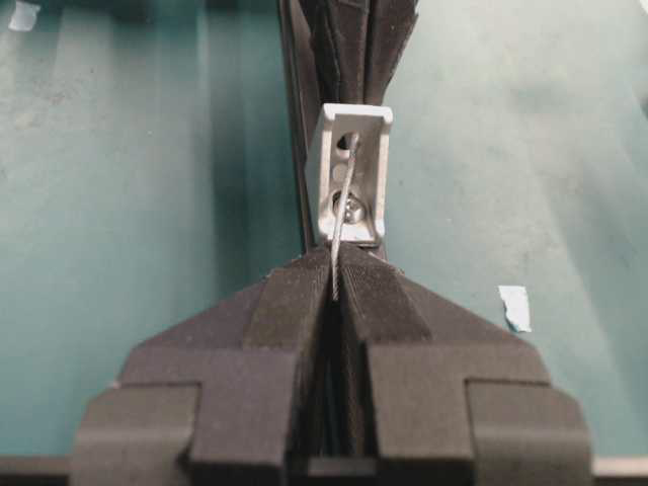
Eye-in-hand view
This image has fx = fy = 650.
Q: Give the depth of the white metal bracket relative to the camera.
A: roughly 17 cm
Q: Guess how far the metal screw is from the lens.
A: roughly 18 cm
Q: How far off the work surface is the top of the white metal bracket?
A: roughly 6 cm
